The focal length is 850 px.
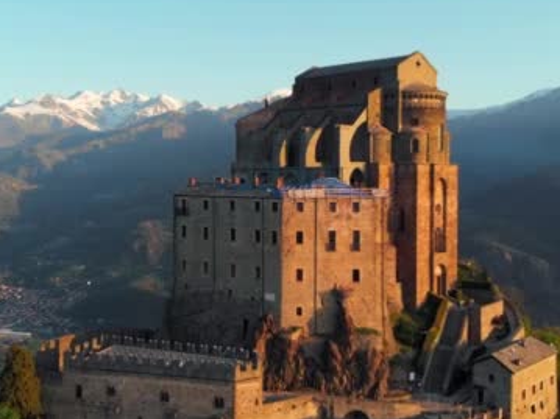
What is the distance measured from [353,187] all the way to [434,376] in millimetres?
17557

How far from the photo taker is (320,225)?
69.7 m

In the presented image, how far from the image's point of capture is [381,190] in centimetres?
7433

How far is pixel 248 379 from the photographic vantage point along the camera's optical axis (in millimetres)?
58709

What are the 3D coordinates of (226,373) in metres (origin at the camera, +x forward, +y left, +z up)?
(58.16, 3.63, -11.18)

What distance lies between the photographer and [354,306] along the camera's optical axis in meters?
70.9

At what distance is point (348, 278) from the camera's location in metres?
71.0

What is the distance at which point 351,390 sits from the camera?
68196mm

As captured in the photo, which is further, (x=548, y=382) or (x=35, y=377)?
(x=548, y=382)

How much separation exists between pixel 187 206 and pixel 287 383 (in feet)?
59.0

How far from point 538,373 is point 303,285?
73.6 feet

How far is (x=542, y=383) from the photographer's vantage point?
7533 cm

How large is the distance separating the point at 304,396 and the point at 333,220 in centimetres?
1463

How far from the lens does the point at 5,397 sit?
61873 mm

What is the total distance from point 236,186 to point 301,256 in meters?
8.92

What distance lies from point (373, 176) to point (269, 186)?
12.0m

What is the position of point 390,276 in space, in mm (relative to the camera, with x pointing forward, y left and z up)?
(78099, -10049, -6099)

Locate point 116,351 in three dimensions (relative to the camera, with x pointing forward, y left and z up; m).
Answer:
(65.15, 12.61, -10.94)

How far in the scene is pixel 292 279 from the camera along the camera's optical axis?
227ft
